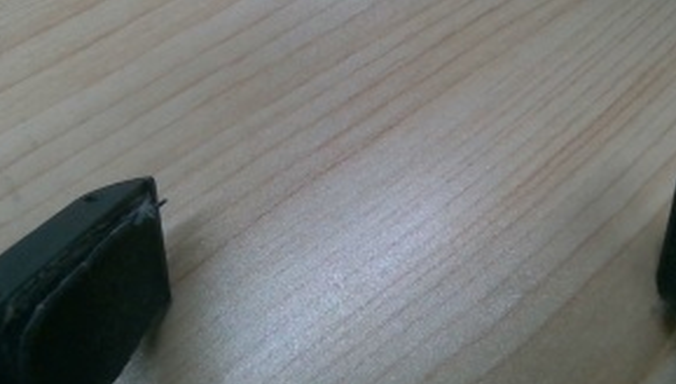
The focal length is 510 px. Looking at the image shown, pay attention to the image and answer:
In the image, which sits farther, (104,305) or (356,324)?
(356,324)

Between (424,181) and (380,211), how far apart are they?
1.2 centimetres

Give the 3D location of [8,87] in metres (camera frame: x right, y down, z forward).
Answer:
(-0.077, -0.024, 0.119)

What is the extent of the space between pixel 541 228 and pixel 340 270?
0.134 ft

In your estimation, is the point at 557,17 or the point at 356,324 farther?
the point at 557,17

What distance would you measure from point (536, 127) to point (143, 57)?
9.2cm

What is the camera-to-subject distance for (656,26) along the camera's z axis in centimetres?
11.8

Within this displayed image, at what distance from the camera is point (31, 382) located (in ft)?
0.187

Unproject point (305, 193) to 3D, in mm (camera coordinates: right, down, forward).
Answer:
(-7, 0, 105)

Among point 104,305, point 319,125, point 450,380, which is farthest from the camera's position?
point 319,125

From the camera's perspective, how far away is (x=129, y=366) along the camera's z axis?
0.094 meters

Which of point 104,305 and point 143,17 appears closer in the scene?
point 104,305

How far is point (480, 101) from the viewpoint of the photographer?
0.367 feet

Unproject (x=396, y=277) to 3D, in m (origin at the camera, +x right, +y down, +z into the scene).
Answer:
(0.011, 0.016, 0.098)

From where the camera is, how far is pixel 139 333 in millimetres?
79

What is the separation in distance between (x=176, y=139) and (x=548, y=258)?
81 mm

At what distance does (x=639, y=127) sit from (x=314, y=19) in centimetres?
7.9

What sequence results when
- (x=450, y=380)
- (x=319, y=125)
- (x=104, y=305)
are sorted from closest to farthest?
(x=104, y=305) < (x=450, y=380) < (x=319, y=125)

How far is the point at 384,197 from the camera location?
10.4cm

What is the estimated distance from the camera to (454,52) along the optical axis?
0.117 m

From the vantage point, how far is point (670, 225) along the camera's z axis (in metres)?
0.078

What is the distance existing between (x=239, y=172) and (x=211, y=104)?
0.061 feet

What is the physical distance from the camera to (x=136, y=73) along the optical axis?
119 mm
